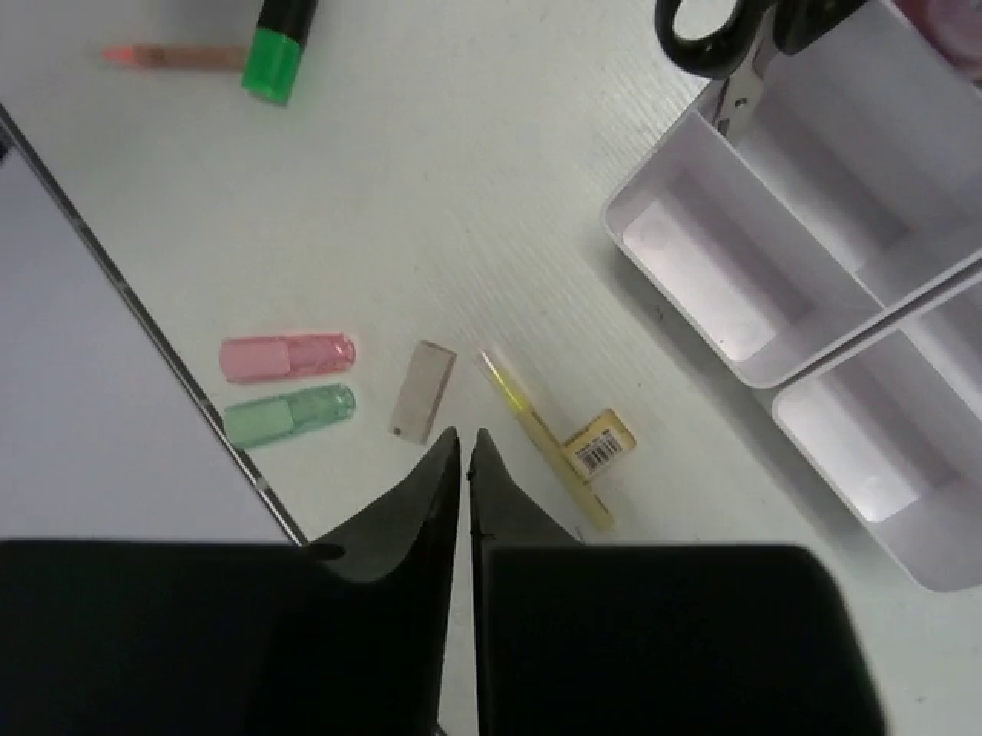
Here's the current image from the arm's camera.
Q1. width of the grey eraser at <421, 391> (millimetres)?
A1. Looks like 22 millimetres.

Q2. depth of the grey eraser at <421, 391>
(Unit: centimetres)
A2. The depth is 32.8 centimetres.

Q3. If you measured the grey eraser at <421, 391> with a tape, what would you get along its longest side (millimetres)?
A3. I make the grey eraser at <421, 391> about 55 millimetres.

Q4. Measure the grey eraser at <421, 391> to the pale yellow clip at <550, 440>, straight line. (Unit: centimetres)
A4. That's roughly 7.4 centimetres.

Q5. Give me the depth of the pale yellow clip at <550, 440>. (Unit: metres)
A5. The pale yellow clip at <550, 440> sits about 0.316 metres away.

